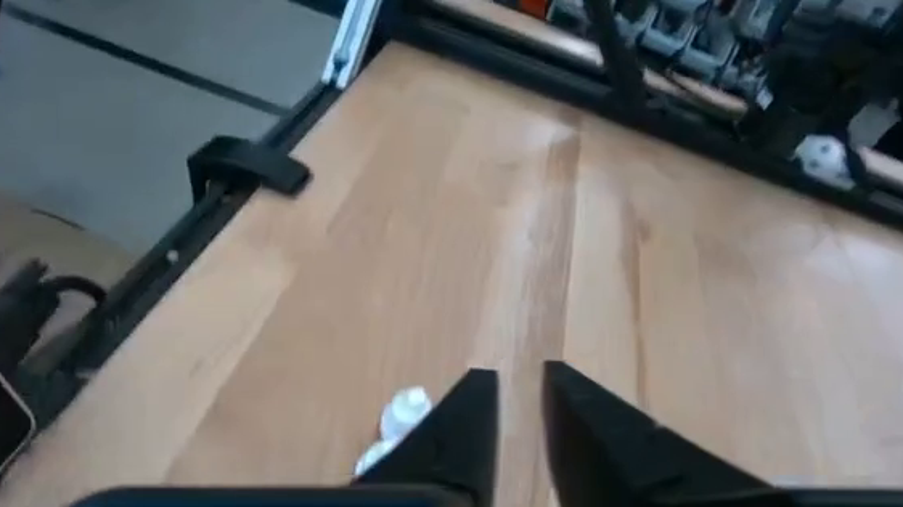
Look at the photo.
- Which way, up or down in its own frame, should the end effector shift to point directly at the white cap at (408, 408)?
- Down.
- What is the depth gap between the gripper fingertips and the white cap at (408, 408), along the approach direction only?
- 0.054 meters.
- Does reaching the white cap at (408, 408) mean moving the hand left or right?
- Left.
